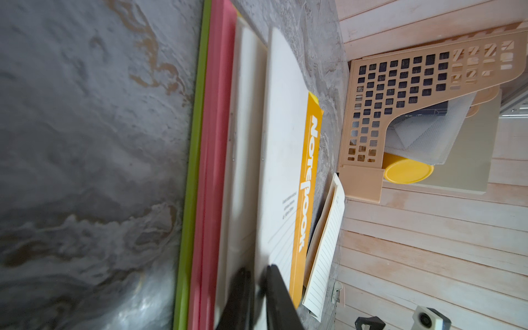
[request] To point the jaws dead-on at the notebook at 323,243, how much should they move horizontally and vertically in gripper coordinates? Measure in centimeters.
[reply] Right 10.9 centimeters, down 16.0 centimeters.
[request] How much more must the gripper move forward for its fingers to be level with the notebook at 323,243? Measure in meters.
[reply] Roughly 0.164 meters.
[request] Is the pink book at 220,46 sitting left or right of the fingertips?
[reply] Left.
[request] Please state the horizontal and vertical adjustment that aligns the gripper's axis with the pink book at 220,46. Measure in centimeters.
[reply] Left 1.7 centimeters, up 9.6 centimeters.
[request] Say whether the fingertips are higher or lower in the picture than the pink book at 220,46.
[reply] Lower.
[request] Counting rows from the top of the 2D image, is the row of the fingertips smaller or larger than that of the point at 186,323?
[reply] Smaller.
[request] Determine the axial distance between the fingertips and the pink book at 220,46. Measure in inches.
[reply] Roughly 1.3 inches.
